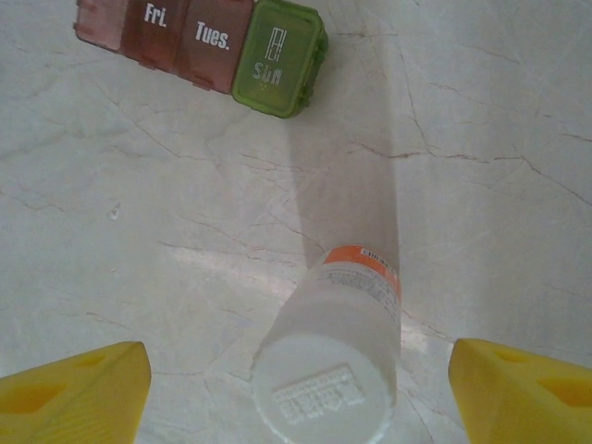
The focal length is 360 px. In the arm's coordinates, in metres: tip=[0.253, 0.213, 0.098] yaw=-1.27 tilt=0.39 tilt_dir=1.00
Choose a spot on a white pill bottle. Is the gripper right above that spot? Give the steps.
White pill bottle: at (335, 338)
Spot straight below the gripper: (302, 350)
Offset right in the image ≈ 0.008 m
Offset up in the image ≈ 0.004 m
Image right, in the arm's axes = (cos(yaw), sin(yaw)) = (cos(-1.27), sin(-1.27)) = (0.296, -0.955)
Image up, in the arm's axes = (-sin(yaw), cos(yaw)) = (0.955, 0.296)
Move = offset right × image right + offset up × image up = 0.008 × (0.296, -0.955) + 0.004 × (0.955, 0.296) = (0.006, -0.006) m
Goal = tip + move = (0.253, 0.213) + (0.006, -0.006) = (0.259, 0.207) m
Length of the move = √(0.006² + (-0.006)²) = 0.008 m
Lined up (within 0.02 m)? 0.008 < 0.02, so yes
